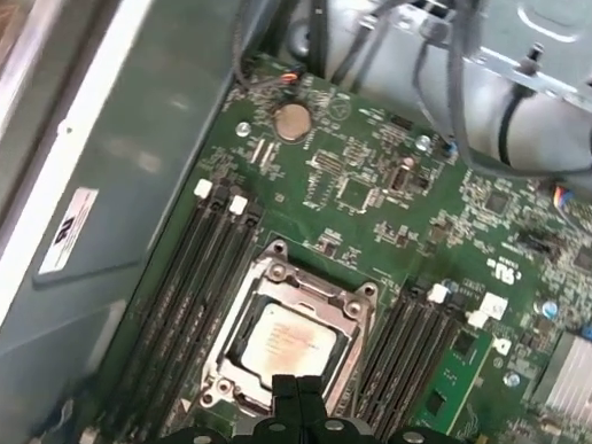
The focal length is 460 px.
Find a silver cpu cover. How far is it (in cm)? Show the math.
Position in the image: (290, 324)
Opposite edges: (227, 316), (352, 372)
Size in pixels = sqrt((352 - 227)^2 + (372 - 316)^2) = 137 px
Actual size: about 7.6 cm
Depth = focal length * actual size / size in pixels = 460 * 7.6 / 137 = 25.5 cm
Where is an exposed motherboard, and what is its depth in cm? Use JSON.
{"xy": [334, 249], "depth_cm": 25.4}
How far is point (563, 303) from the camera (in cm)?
25.1
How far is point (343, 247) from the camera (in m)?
0.254
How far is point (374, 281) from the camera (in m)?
0.254
